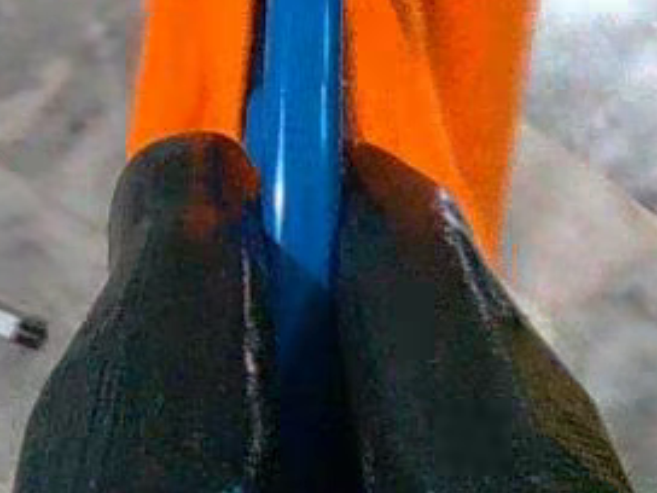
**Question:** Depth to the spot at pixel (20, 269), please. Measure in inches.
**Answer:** 39 in.

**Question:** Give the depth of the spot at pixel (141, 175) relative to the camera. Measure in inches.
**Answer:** 3 in.

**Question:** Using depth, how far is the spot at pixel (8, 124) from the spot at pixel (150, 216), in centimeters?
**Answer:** 112 cm.

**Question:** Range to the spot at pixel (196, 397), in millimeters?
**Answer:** 61 mm.

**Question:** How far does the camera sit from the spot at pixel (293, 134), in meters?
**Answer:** 0.09 m.

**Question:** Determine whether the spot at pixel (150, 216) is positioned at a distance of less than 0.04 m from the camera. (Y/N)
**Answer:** N.

